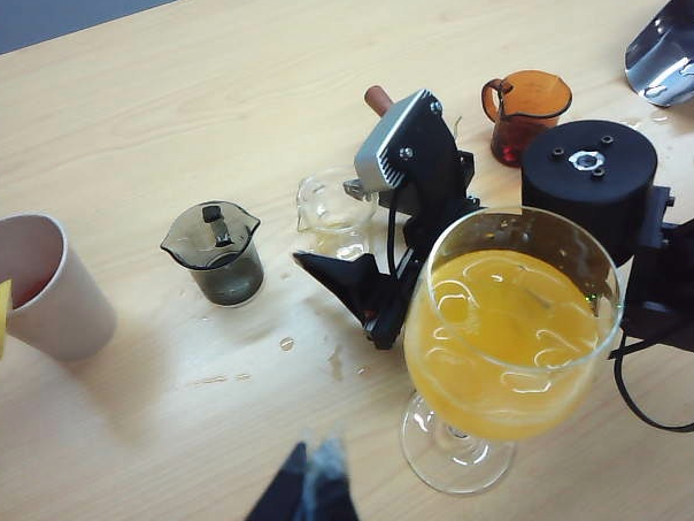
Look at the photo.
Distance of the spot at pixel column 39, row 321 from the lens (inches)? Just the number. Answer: 12.8
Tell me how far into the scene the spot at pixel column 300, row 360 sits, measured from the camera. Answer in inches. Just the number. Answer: 14.8
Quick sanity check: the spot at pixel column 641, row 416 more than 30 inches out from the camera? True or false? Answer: false
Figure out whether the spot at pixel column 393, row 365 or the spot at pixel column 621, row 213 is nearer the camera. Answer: spot at pixel column 621, row 213
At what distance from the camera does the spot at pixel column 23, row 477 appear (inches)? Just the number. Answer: 13.7
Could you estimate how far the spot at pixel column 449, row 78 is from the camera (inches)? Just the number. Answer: 20.9
